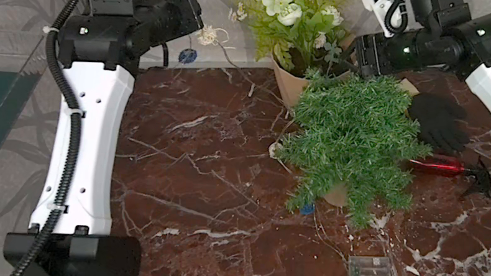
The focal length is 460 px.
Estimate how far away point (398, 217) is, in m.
0.957
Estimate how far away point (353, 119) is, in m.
0.780
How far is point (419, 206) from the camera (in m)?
0.976
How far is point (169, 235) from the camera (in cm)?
93.5
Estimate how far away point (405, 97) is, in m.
0.731
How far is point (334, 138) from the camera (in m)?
0.741
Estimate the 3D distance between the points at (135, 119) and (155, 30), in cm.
58.2
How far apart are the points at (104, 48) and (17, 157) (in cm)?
56.2
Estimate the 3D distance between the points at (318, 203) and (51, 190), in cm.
60.8
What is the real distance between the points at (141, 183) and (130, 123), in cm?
17.4
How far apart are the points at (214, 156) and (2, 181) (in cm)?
40.9
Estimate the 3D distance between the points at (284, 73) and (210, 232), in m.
0.363
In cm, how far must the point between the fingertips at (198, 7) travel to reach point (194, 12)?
11.0
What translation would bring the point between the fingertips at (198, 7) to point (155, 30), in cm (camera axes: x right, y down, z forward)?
-2.1, 6.3, -15.0
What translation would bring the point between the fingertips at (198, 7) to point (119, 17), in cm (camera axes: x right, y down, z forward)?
-4.5, 5.7, -20.8
